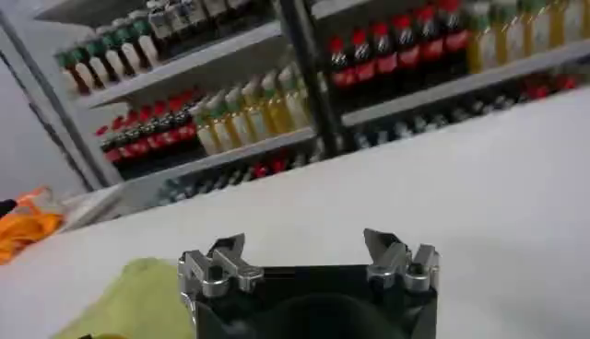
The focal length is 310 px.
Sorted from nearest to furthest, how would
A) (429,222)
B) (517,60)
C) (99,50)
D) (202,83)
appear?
(429,222) → (517,60) → (99,50) → (202,83)

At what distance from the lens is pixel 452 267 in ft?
0.911

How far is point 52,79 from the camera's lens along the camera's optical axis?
1780mm

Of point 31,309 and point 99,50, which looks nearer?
point 31,309

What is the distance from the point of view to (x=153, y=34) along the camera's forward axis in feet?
3.500

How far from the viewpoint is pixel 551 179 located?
1.105ft

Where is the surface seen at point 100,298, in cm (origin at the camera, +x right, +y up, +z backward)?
(-27.8, -17.1, -42.3)

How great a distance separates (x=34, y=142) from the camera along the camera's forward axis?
1.950 meters

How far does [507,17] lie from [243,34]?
798mm

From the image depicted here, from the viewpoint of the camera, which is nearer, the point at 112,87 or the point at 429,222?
the point at 429,222

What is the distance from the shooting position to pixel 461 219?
328 mm

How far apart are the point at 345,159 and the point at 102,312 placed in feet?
1.412

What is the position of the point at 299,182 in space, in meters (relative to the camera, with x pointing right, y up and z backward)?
(0.001, -0.013, -0.546)

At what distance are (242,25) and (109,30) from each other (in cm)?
48.2

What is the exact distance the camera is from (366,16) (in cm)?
116.7

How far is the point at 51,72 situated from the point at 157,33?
1194mm

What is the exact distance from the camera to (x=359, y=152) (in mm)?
574

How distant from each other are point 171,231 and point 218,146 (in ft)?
2.148

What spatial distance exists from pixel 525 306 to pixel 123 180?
1347 millimetres

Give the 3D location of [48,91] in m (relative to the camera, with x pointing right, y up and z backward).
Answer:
(-1.492, 0.500, -1.797)

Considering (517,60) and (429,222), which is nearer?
(429,222)

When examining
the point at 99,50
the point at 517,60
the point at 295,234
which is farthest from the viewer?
the point at 99,50

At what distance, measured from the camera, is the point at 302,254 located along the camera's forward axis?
1.202 feet
